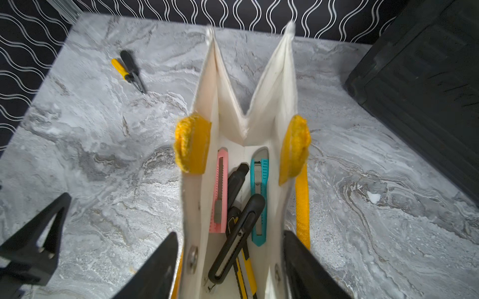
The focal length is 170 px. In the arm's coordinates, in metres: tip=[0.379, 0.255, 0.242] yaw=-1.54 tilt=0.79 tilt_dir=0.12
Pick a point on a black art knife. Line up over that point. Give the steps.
Black art knife: at (246, 222)
Where the gripper would land: (243, 219)
Gap right in the picture: about 0.005 m
Gap up in the picture: about -0.005 m
Picture right, in the arm's axes = (cos(yaw), sin(yaw)) = (cos(-1.54), sin(-1.54)) = (0.031, -1.000)
Picture up, in the arm's axes = (-sin(yaw), cos(yaw)) = (1.000, 0.031)
Move = gap right * picture right + gap up * picture up = 0.005 * (0.031, -1.000) + (-0.005) * (1.000, 0.031) = (-0.005, -0.005) m
New position = tip + move = (0.379, 0.255) + (-0.005, -0.005) = (0.374, 0.250) m
Length of the move = sqrt((-0.005)^2 + (-0.005)^2) = 0.007 m
Lined up before the move (within 0.02 m)? 0.007 < 0.02, so yes
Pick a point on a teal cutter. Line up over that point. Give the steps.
Teal cutter: at (264, 175)
Where the gripper would land: (243, 219)
Gap right in the picture: about 0.038 m
Gap up in the picture: about 0.069 m
Picture right, in the arm's axes = (cos(yaw), sin(yaw)) = (cos(-1.54), sin(-1.54)) = (0.031, -1.000)
Picture up, in the arm's axes = (-sin(yaw), cos(yaw)) = (1.000, 0.031)
Move = gap right * picture right + gap up * picture up = 0.038 * (0.031, -1.000) + 0.069 * (1.000, 0.031) = (0.070, -0.036) m
New position = tip + move = (0.379, 0.255) + (0.070, -0.036) = (0.449, 0.219) m
Length of the move = sqrt(0.070^2 + (-0.036)^2) = 0.079 m
Lined up before the move (within 0.02 m)? 0.079 >= 0.02, so no
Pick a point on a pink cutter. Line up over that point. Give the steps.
Pink cutter: at (220, 191)
Where the gripper would land: (243, 219)
Gap right in the picture: about -0.039 m
Gap up in the picture: about 0.041 m
Picture right, in the arm's axes = (cos(yaw), sin(yaw)) = (cos(-1.54), sin(-1.54)) = (0.031, -1.000)
Picture up, in the arm's axes = (-sin(yaw), cos(yaw)) = (1.000, 0.031)
Move = gap right * picture right + gap up * picture up = -0.039 * (0.031, -1.000) + 0.041 * (1.000, 0.031) = (0.040, 0.040) m
New position = tip + move = (0.379, 0.255) + (0.040, 0.040) = (0.419, 0.295) m
Length of the move = sqrt(0.040^2 + 0.040^2) = 0.057 m
Lined up before the move (within 0.02 m)? 0.057 >= 0.02, so no
